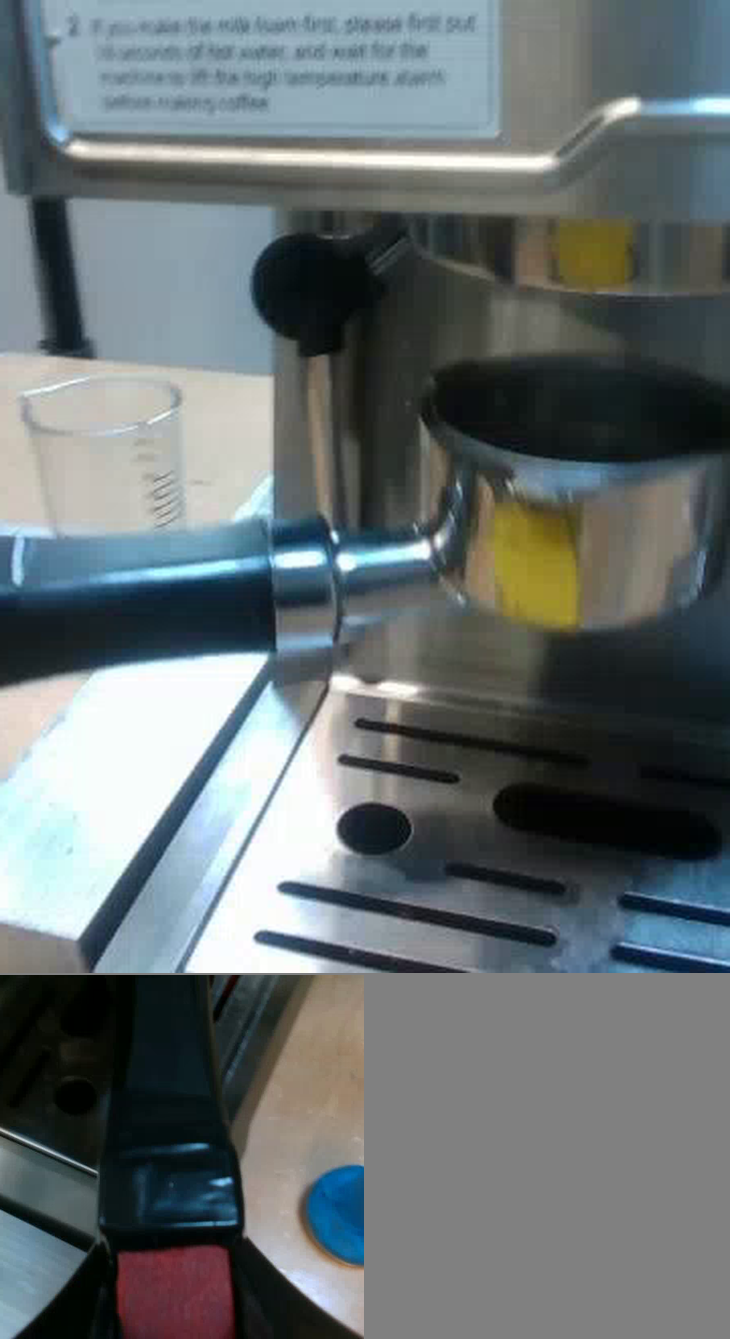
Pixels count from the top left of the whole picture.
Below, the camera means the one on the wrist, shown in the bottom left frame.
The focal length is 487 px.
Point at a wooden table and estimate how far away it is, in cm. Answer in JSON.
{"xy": [322, 1073], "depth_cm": 28.6}
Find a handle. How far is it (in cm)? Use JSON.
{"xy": [165, 1097], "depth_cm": 9.4}
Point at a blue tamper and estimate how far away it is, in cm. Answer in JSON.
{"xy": [358, 1214], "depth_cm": 22.1}
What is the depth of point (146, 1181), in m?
0.09
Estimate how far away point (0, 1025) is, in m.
0.23
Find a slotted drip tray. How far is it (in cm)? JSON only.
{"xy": [48, 1073], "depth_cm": 22.1}
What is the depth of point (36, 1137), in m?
0.21
